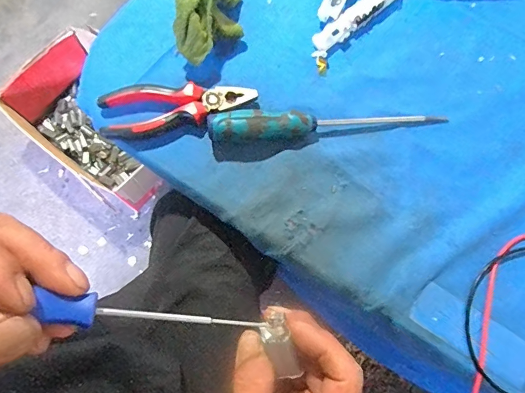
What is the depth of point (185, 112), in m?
0.40
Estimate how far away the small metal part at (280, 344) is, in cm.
25.5
